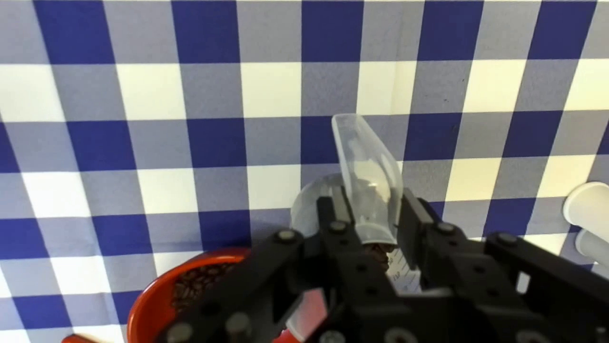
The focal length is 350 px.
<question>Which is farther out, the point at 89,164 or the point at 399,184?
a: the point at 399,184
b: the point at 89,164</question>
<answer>b</answer>
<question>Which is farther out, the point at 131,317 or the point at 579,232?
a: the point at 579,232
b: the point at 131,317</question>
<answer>a</answer>
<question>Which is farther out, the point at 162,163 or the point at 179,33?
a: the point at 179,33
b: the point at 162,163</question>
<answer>b</answer>
